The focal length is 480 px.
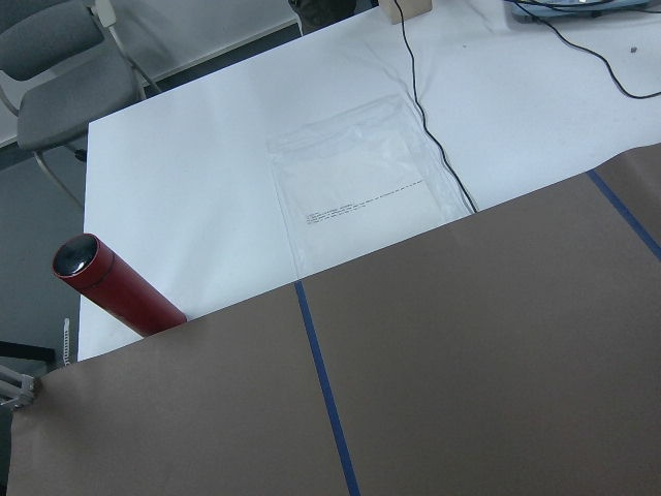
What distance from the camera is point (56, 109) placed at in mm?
1864

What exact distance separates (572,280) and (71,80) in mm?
2076

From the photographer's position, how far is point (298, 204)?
2.749 ft

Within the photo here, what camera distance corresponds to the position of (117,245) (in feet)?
2.92

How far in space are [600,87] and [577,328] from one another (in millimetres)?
517

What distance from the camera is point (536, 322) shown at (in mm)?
526

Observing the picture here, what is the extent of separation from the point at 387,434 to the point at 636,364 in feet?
0.85

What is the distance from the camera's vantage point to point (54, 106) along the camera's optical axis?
1873mm

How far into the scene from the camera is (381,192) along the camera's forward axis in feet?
2.65

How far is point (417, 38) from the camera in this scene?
1.01m

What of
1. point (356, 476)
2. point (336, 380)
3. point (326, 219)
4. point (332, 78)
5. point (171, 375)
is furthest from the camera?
point (332, 78)

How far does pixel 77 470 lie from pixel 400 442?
0.38m

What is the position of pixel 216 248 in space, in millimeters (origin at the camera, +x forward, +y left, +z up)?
(829, 198, 4)

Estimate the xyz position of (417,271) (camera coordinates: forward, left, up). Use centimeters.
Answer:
(59.3, -10.7, -2.5)

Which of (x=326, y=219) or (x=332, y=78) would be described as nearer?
(x=326, y=219)

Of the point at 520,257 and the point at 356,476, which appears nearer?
the point at 356,476

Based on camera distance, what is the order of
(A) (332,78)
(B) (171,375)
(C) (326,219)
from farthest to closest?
1. (A) (332,78)
2. (C) (326,219)
3. (B) (171,375)

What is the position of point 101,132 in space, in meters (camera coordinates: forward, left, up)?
(1.094, 0.522, 0.269)

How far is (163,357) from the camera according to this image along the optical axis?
0.61 metres

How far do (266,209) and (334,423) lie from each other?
43.7 cm

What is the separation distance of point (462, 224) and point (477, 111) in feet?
1.11

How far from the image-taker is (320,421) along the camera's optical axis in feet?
1.72
